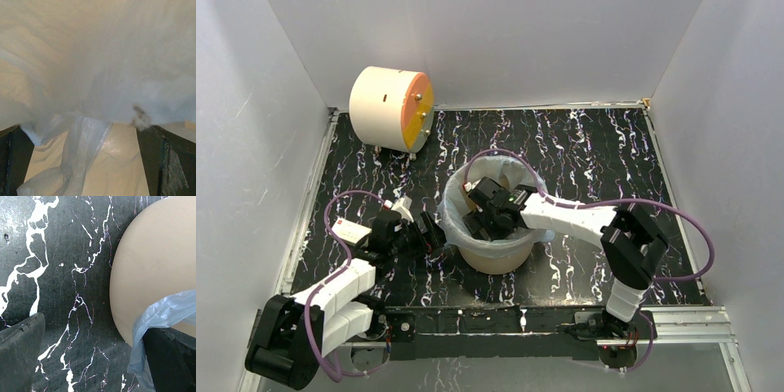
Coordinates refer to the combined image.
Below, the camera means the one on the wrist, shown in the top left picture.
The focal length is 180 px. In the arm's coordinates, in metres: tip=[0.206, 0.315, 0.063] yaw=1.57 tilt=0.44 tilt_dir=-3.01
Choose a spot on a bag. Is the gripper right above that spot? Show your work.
Bag: pixel (85, 138)
Going straight down, the gripper lands at: (88, 110)
Offset right in the image ≈ -0.003 m
Offset up in the image ≈ -0.025 m
Image right, in the arm's axes = (cos(yaw), sin(yaw)) = (cos(1.57), sin(1.57)) = (0.001, 1.000)
Image up, in the arm's axes = (-sin(yaw), cos(yaw)) = (-1.000, 0.001)
Move = offset right × image right + offset up × image up = -0.003 × (0.001, 1.000) + (-0.025) × (-1.000, 0.001) = (0.025, -0.003) m
Target = tip + move = (0.206, 0.315) + (0.025, -0.003) = (0.231, 0.312) m
Distance to move = √(0.025² + (-0.003)²) = 0.025 m
Lined up (within 0.02 m)? 0.025 ≥ 0.02, so no
